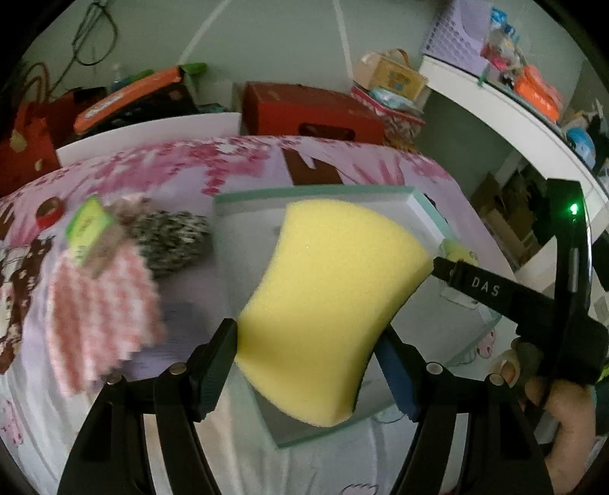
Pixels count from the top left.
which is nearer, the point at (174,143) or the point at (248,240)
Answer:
point at (248,240)
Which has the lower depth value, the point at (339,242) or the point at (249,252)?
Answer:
point at (339,242)
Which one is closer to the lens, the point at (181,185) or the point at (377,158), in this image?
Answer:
point at (181,185)
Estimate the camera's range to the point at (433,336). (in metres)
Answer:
0.209
